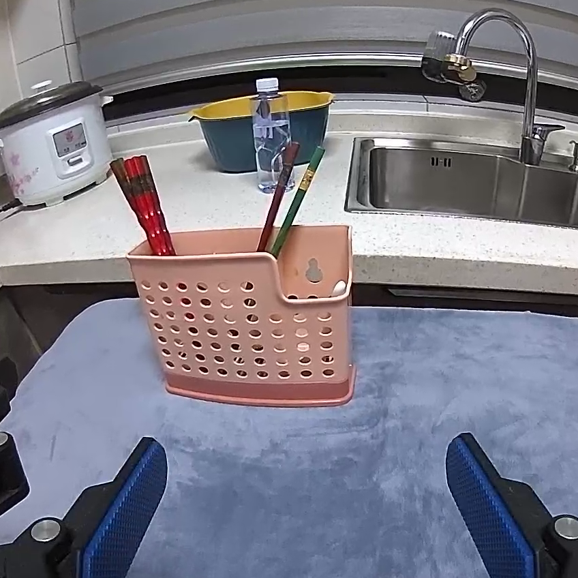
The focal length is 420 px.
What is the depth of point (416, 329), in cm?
43.8
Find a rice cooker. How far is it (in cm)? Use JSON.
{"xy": [52, 138], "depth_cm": 63.2}
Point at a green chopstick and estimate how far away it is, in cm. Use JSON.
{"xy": [298, 196], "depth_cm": 32.5}
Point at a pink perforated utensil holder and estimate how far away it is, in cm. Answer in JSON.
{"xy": [245, 326], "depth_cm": 33.3}
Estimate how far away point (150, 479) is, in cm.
10.8
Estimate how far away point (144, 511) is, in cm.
10.2
